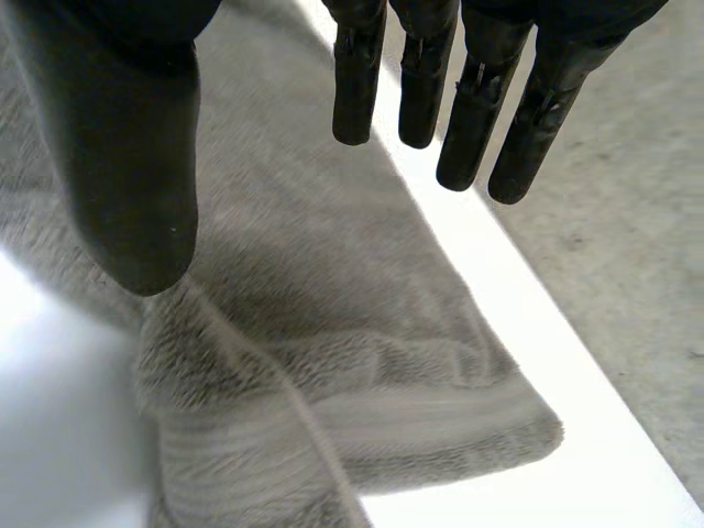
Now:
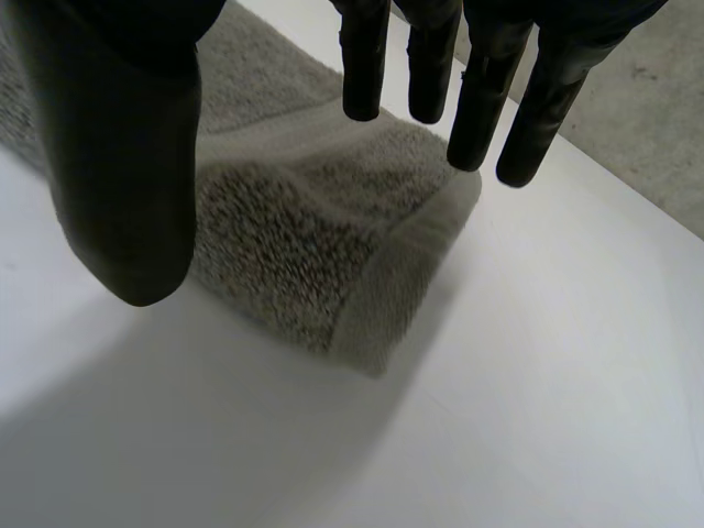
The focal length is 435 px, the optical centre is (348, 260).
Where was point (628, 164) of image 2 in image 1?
[663, 430]
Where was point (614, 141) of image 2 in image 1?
[655, 404]
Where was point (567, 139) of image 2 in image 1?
[611, 382]
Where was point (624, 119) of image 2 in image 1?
[670, 389]
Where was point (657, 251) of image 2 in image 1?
out of view
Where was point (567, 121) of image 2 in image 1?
[616, 367]
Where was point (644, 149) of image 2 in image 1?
[682, 423]
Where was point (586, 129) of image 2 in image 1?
[632, 381]
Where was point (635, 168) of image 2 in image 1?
[668, 437]
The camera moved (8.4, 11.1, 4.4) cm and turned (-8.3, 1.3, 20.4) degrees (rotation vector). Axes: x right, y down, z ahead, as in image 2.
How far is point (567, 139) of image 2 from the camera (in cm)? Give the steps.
In image 1: (611, 382)
Lens distortion: small
Corrected for the turn = (611, 382) rotated by (8.3, -1.3, -20.4) degrees = (609, 223)
Shift in y = 223 − 139 = 84 px
Pixels from centre = 223 − 260 = -37 px
Depth = (focal length × move down − pixels from centre × move ahead) / shift = (435 × 11.1 − (-37) × 4.4) / 84 = (4828.5 − (-162.8)) / 84 = 4991.3 / 84 = 59.4 cm
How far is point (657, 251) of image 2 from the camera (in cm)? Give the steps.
In image 1: out of view, so can't triangulate
Depth ≈ 43.2 cm
